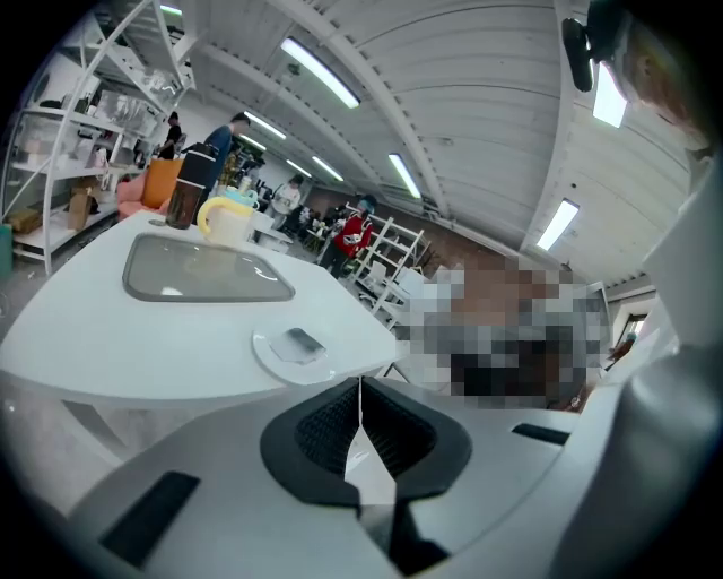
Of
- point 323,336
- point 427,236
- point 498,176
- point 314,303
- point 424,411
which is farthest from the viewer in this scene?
point 427,236

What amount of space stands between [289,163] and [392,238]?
4.08 m

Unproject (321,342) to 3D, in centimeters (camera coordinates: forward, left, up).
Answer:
(34.0, 8.0, -10.4)

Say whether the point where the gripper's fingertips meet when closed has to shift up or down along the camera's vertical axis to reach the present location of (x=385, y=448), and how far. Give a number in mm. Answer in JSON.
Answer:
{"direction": "down", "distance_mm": 35}

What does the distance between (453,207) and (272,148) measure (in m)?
5.60

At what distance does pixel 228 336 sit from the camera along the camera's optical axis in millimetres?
217

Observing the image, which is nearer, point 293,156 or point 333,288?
point 333,288

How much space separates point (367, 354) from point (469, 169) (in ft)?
10.35

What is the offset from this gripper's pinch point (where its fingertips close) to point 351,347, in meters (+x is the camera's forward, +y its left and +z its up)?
(0.277, 0.027, -0.078)

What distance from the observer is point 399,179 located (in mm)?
3610

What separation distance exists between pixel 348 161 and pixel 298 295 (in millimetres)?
4750

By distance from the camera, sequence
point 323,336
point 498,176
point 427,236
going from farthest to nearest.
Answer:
point 427,236
point 498,176
point 323,336

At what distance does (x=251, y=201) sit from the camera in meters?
0.43

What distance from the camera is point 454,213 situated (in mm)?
3550

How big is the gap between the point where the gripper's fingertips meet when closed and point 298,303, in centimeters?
36.0

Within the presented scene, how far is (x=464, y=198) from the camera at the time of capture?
2827mm

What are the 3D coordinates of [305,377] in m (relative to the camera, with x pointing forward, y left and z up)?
(0.230, 0.080, -0.126)

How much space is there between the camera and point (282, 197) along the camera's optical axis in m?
2.55

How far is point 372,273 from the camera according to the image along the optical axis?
11.633 ft

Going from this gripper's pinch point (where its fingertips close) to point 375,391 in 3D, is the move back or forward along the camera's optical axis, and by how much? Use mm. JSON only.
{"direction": "back", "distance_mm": 22}

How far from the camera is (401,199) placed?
4120 mm

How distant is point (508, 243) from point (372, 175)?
369.6cm

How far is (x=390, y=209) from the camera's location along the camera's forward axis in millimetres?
4541

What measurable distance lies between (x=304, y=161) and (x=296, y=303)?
20.303ft

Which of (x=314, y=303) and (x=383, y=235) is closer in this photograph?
(x=314, y=303)

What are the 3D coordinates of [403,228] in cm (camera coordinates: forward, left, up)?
(379.6, -101.8, 146.4)

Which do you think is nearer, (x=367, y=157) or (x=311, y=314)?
(x=311, y=314)
